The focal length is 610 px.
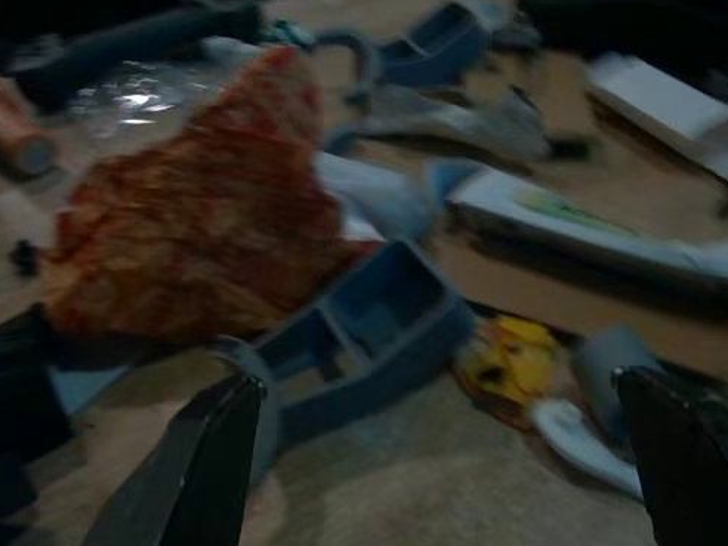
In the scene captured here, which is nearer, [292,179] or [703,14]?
[292,179]

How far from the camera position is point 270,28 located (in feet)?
1.655

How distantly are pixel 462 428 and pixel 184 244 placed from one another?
0.437 ft

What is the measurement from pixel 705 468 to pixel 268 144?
8.04 inches

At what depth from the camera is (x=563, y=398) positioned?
225 millimetres

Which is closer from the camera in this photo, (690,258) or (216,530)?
(216,530)

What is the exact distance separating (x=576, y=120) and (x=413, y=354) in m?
0.207

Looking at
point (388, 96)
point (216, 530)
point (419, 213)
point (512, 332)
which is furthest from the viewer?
point (388, 96)

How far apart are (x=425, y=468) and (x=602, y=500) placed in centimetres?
6.0

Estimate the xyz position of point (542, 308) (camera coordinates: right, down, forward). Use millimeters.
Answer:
(74, 15, 253)

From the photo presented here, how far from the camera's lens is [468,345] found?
0.247 meters

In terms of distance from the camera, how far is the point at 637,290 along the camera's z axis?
25.3 cm

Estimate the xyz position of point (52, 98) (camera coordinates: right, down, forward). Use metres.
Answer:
(-0.233, -0.131, 0.467)

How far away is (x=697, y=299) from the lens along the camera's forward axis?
24.4 centimetres

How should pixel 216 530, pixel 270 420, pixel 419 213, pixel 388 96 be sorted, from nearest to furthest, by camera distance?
pixel 216 530 < pixel 270 420 < pixel 419 213 < pixel 388 96

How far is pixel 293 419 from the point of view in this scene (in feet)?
0.715

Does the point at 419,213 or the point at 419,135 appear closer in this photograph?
the point at 419,213

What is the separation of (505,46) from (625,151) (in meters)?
0.141

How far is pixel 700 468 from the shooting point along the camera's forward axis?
8.0 centimetres

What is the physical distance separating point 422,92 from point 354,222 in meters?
0.152

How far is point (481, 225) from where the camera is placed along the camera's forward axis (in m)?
0.288

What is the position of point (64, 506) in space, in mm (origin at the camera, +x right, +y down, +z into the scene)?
(-109, 85, 222)

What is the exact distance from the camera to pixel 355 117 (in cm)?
39.5
